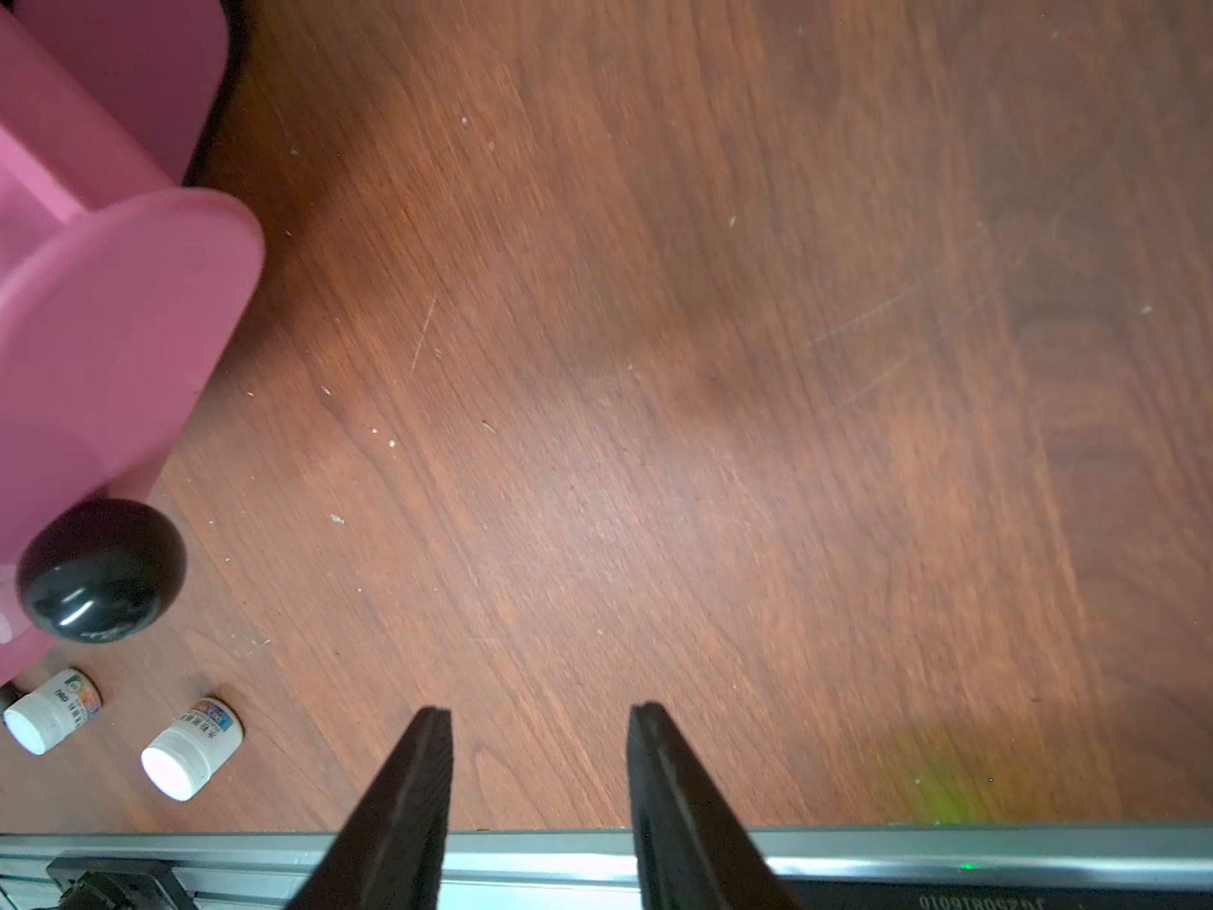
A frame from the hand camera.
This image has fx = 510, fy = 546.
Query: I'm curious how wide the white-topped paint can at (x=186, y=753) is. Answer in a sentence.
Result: The white-topped paint can at (x=186, y=753) is approximately 0.032 m in width.
